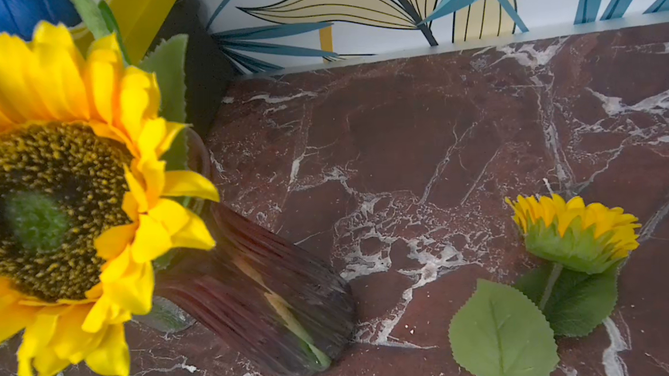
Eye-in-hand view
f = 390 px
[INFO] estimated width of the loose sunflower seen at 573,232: 0.049 metres.
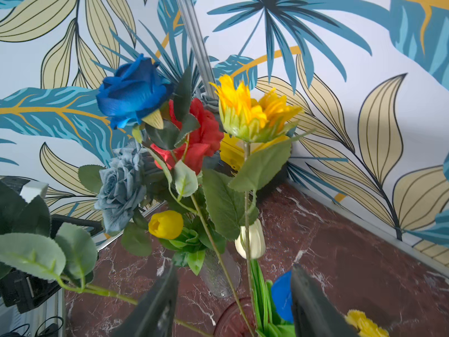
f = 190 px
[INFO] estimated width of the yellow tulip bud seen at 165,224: 0.041 metres.
